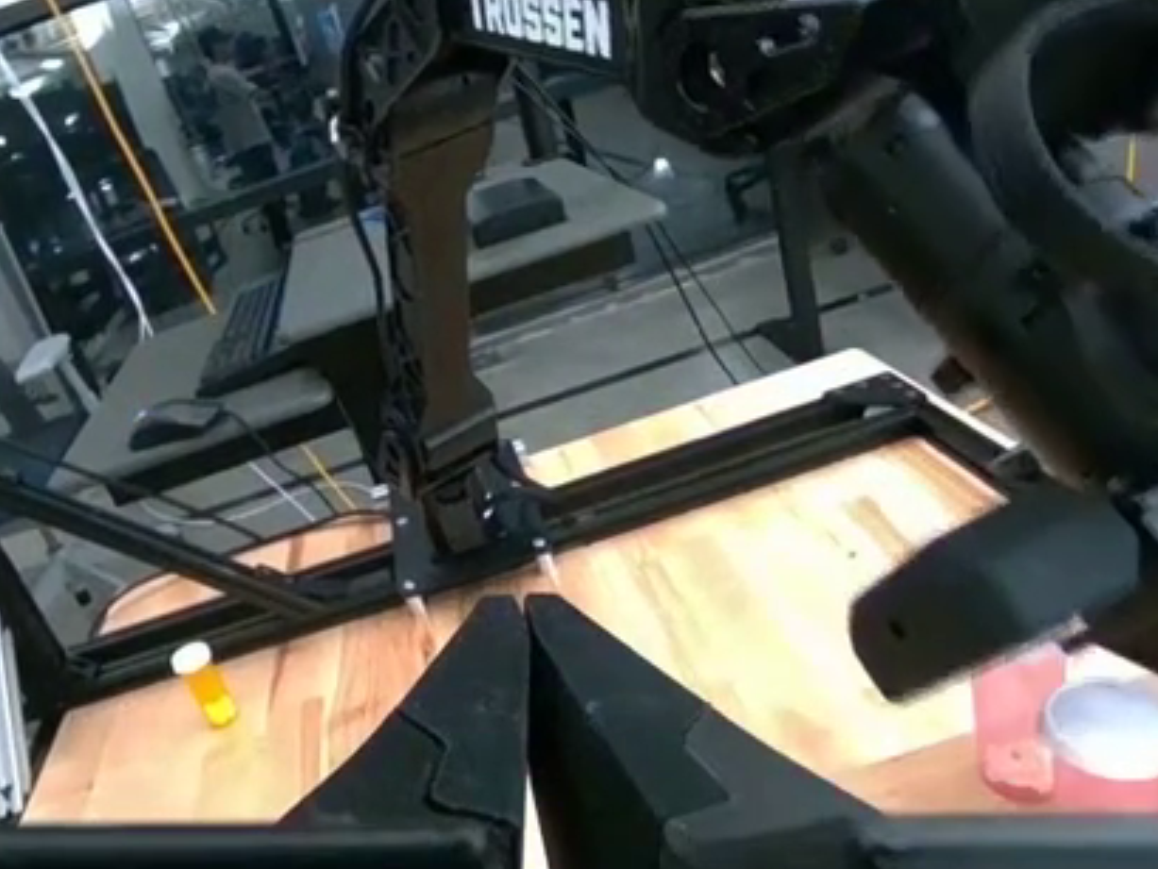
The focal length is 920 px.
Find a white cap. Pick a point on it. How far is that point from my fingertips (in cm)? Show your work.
Where the fingertips would meet: at (534, 628), depth ≈ 10.9 cm
White cap: at (1111, 726), depth ≈ 21.0 cm
Forward = object depth - fingertip depth = 21.0 - 10.9 = 10.1 cm
Right of the fingertips ≈ 14.3 cm
Down from the fingertips ≈ 4.0 cm
Straight-line distance = sqrt(forward^2 + right^2 + down^2) = sqrt(10.1^2 + 14.3^2 + 4.0^2) = 18.0 cm
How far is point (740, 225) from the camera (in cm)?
364.5
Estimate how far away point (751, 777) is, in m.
0.063
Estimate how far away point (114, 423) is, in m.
1.180
